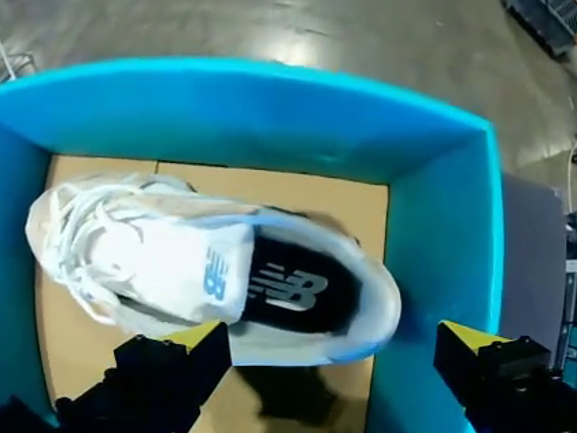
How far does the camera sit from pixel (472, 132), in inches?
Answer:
About 5.0 inches.
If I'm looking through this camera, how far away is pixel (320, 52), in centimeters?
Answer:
About 116.1 centimeters.
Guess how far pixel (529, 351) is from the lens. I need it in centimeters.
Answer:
About 5.8 centimeters.
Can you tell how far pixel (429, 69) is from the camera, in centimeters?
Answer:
About 120.6 centimeters.
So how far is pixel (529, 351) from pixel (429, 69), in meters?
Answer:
About 1.534 meters.
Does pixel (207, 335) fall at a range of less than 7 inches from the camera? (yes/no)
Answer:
Yes.
